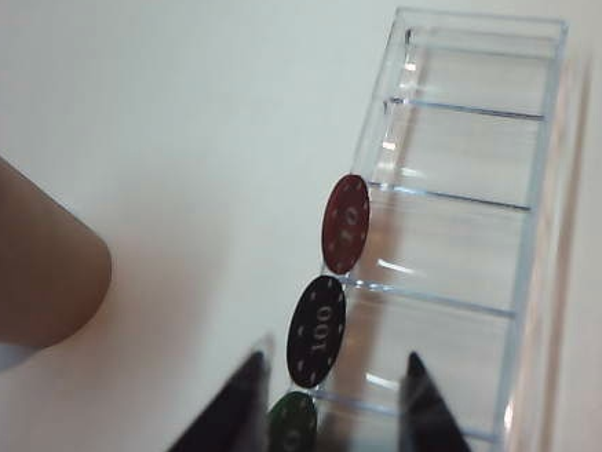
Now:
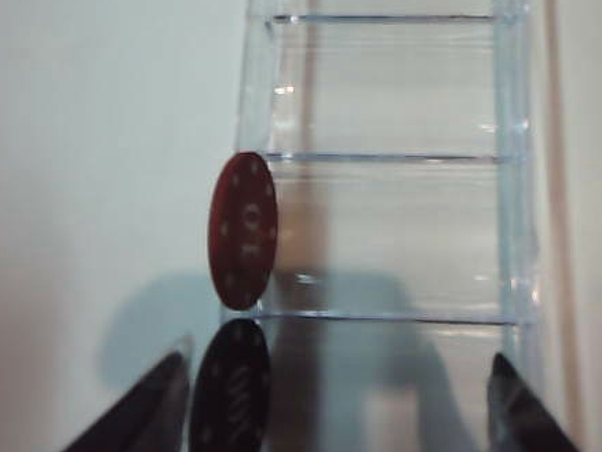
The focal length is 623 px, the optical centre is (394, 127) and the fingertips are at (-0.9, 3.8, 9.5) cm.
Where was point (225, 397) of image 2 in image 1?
[315, 318]
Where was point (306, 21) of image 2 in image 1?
[412, 104]
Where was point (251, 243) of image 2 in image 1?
[348, 232]
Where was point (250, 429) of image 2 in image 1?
[325, 352]
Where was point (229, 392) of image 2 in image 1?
[318, 317]
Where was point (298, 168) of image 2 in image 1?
[388, 195]
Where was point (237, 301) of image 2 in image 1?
[333, 263]
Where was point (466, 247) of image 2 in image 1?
[492, 265]
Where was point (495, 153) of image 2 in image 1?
[522, 205]
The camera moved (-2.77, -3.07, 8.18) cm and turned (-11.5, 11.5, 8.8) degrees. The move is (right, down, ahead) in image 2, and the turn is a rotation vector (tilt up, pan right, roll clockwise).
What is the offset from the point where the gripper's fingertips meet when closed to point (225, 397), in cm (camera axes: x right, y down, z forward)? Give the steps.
In image 1: (315, 318)
Lens distortion: small
Without the rotation = (315, 318) rotated by (11.5, -11.5, -8.8) degrees = (211, 212)
Shift in y = 212 - 397 = -185 px
Pixels from centre = 212 - 127 = 85 px
Depth = (focal length * move down - pixels from centre * move ahead) / shift = (623 * (-3.07) - 85 * 8.18) / (-185) = (-1912.61 - 695.3) / (-185) = -2607.91 / (-185) = 14.1 cm
Right of the camera = (x - centre x) * depth / focal length = (225 - 394) * 14.1 / 623 = -3.8 cm
Down from the camera = (y - centre y) * depth / focal length = (397 - 127) * 14.1 / 623 = 6.1 cm
Offset = (right, down, depth) - fingertips = (-3.8, 6.1, 14.1) - (-0.9, 3.8, 9.5) = (-2.9, 2.3, 4.6) cm
Between the fingers? no
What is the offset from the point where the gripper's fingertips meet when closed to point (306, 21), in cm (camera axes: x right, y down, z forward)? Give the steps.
In image 1: (412, 104)
Lens distortion: small
Without the rotation = (412, 104) rotated by (11.5, -11.5, -8.8) degrees = (271, -18)
Shift in y = -18 - 21 = -39 px
Pixels from centre = -18 - 127 = -145 px
Depth = (focal length * move down - pixels from centre * move ahead) / shift = (623 * (-3.07) - (-145) * 8.18) / (-39) = (-1912.61 - (-1186.1)) / (-39) = -726.51 / (-39) = 18.6 cm
Right of the camera = (x - centre x) * depth / focal length = (306 - 394) * 18.6 / 623 = -2.6 cm
Down from the camera = (y - centre y) * depth / focal length = (21 - 127) * 18.6 / 623 = -3.2 cm
Offset = (right, down, depth) - fingertips = (-2.6, -3.2, 18.6) - (-0.9, 3.8, 9.5) = (-1.7, -7.0, 9.1) cm
Between the fingers? no
